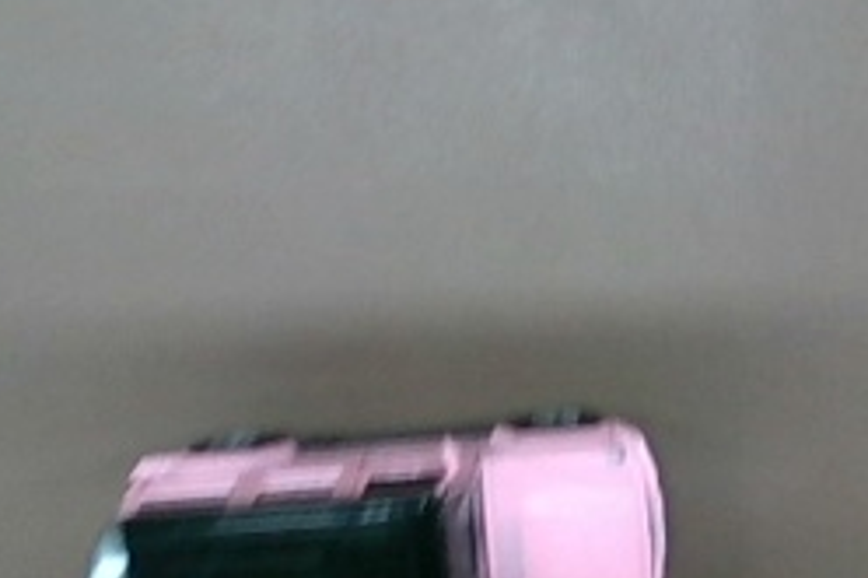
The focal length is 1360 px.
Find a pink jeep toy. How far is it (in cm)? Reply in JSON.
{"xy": [267, 555], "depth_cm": 29.4}
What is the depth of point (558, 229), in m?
0.34
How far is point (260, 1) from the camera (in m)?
0.33
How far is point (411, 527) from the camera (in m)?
0.29
